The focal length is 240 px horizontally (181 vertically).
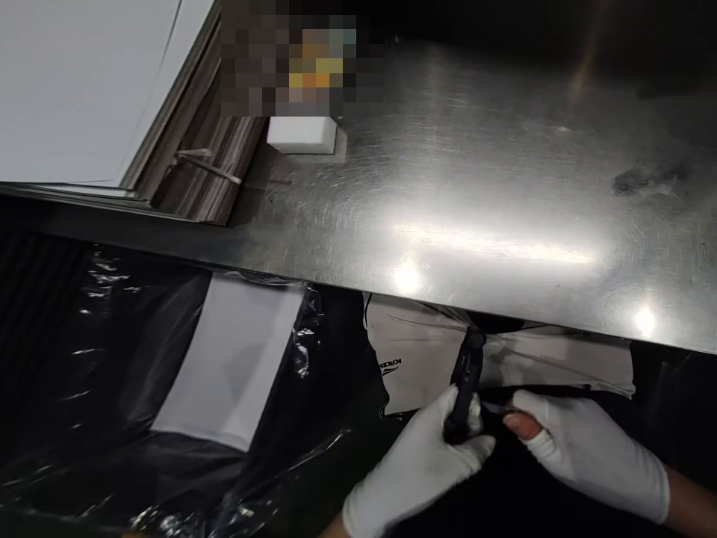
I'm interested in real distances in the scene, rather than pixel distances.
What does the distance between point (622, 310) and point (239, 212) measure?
444mm

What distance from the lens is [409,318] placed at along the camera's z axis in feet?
1.336

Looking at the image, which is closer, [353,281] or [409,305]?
[353,281]

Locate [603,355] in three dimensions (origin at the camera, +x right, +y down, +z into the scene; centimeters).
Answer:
(33.1, 17.4, 24.9)

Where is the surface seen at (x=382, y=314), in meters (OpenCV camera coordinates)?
(0.034, 0.099, 0.429)

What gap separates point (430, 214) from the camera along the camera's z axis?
0.265 m

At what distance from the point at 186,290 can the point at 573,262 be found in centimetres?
78.2

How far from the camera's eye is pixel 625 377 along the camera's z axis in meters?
0.244

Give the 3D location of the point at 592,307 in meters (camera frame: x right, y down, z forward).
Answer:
(0.217, 0.054, 0.175)

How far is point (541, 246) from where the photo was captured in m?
0.205

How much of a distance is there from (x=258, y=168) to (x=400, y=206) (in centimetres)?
17.9

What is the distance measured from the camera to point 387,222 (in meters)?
0.287

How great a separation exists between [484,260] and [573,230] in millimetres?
106

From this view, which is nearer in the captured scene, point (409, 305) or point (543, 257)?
point (543, 257)

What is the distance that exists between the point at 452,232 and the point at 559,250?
0.119 metres

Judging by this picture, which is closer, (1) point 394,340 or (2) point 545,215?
(2) point 545,215

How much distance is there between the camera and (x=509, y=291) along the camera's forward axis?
216 millimetres

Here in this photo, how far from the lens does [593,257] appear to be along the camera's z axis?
17.8 cm

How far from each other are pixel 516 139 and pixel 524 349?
381mm

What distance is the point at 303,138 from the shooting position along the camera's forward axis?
316 mm

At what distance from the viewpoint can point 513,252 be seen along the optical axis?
0.218 m
